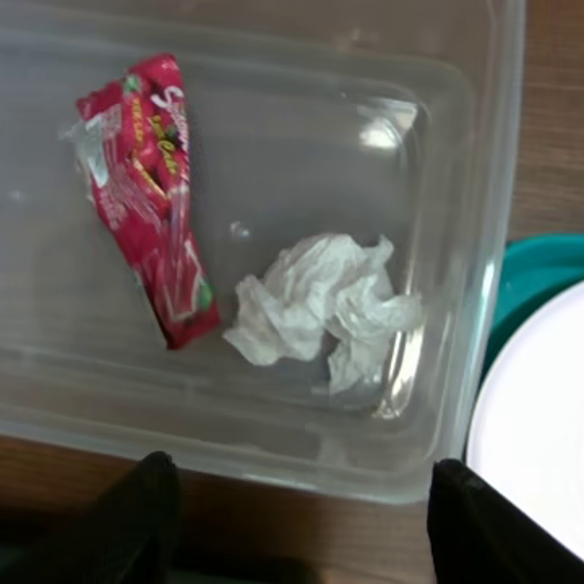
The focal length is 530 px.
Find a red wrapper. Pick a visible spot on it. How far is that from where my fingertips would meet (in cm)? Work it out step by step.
Where the fingertips would meet: at (301, 480), depth: about 9.5 cm
Red wrapper: at (133, 137), depth: about 24.0 cm
Ahead = object depth - fingertip depth = 24.0 - 9.5 = 14.5 cm
Right of the fingertips: about -7.8 cm
Down from the fingertips: about -10.5 cm
Distance = sqrt(ahead^2 + right^2 + down^2) = sqrt(14.5^2 + (-7.8)^2 + (-10.5)^2) = 19.5 cm
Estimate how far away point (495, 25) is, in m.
0.174
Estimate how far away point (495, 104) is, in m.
0.169
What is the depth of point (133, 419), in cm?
26.7
